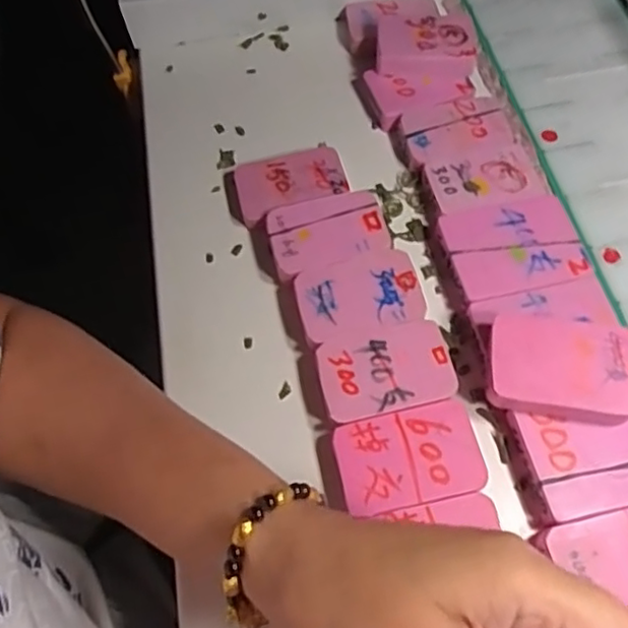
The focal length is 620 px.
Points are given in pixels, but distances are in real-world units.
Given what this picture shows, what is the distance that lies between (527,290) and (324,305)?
11.6 centimetres

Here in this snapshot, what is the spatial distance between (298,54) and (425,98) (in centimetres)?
11.5

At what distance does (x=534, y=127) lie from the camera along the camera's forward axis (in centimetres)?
42.0

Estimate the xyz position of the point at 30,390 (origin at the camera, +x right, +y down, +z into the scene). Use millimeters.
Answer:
(-129, 33, 291)

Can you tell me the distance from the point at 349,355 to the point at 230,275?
98 millimetres

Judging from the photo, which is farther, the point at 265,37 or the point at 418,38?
the point at 265,37

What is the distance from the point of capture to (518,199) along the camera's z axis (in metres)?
0.381

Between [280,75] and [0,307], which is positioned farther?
[280,75]

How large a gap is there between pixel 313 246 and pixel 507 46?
9.27 inches

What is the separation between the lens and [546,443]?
1.059ft

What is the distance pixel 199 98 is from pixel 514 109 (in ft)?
0.759

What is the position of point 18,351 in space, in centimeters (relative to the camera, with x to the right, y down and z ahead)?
(-14.2, 1.6, 30.5)

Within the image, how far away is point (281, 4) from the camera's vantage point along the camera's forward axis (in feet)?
1.493

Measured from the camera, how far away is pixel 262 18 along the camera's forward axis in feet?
1.523

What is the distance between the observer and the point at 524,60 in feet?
1.454

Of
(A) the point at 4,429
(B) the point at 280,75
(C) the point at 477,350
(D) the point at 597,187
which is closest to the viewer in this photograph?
(A) the point at 4,429

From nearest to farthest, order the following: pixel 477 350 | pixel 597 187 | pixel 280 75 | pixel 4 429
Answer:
pixel 4 429
pixel 477 350
pixel 597 187
pixel 280 75

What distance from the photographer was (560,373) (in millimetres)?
315

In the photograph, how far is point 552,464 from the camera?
0.319 m

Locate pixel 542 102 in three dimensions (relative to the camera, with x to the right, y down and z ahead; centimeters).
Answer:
(16.2, -15.2, 42.6)

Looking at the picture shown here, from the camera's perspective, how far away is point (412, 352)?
343mm

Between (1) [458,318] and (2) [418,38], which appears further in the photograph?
(2) [418,38]

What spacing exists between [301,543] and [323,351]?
0.454 ft
